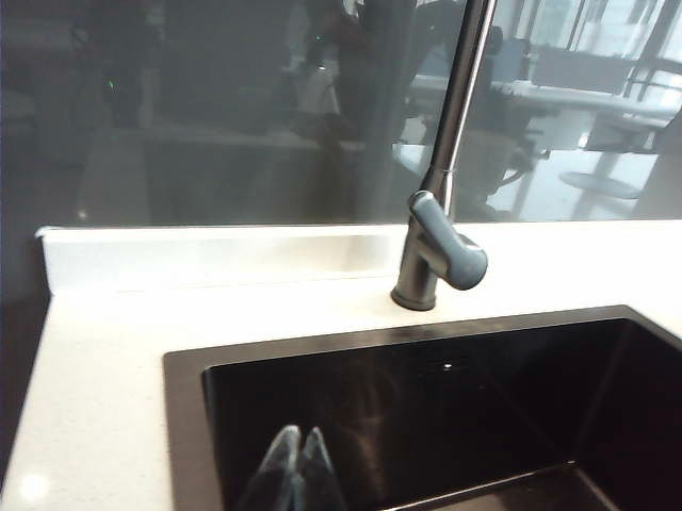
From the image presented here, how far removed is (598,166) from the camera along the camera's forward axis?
620 millimetres

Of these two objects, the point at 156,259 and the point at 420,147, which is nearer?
the point at 156,259

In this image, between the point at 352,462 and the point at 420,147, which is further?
the point at 420,147

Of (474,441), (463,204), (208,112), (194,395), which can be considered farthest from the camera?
(463,204)

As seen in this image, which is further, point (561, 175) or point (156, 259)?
point (561, 175)

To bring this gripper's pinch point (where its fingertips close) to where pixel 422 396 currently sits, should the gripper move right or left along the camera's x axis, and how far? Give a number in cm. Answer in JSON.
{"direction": "right", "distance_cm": 7.8}

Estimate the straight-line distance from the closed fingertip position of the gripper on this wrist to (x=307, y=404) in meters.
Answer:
0.33

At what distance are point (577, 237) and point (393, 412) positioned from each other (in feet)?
1.18

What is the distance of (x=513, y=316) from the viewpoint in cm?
49.5

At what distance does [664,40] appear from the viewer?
57.3cm

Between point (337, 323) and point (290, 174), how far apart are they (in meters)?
0.15

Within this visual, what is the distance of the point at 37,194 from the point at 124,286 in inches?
4.19

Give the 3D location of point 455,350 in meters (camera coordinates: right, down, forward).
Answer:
(0.098, 0.087, 0.449)

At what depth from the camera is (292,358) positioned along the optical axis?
0.39 metres

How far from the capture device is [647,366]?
0.50 meters

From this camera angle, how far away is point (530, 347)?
48.3 cm

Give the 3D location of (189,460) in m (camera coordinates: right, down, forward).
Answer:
(-0.093, 0.118, 0.281)

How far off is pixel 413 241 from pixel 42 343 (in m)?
0.32

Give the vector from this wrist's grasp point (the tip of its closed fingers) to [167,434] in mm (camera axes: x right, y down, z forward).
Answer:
(-102, 72, 203)

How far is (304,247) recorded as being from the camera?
1.649ft

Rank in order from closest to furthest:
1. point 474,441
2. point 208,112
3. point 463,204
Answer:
1. point 208,112
2. point 474,441
3. point 463,204

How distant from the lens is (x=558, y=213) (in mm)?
631

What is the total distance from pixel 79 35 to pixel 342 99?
0.726 ft

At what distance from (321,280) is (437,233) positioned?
0.573 ft

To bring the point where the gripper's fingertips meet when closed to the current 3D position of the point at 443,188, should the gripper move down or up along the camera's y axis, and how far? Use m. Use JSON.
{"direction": "up", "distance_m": 0.100}

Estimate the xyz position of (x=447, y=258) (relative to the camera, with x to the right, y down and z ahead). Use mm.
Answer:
(81, 1, 403)

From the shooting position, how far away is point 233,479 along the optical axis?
41.1 centimetres
